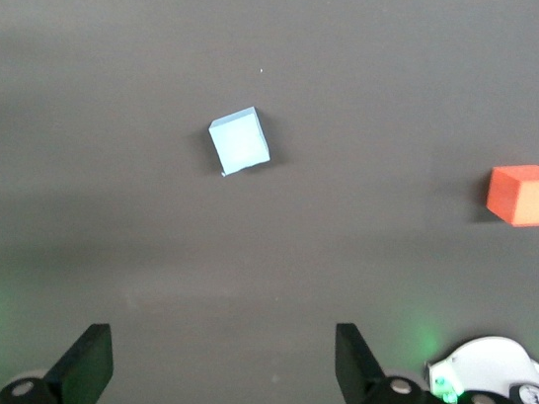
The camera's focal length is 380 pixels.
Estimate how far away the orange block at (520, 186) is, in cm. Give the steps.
True size ~ 8.1 cm
Opposite edges: (520, 166), (520, 225)
Apparent size = 225 - 166 = 59 px
Distance from the camera = focal length * true size / apparent size = 380 * 8.1 / 59 = 52.2 cm
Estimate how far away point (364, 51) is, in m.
0.480
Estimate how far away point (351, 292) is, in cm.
61.2
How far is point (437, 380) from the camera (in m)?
0.646
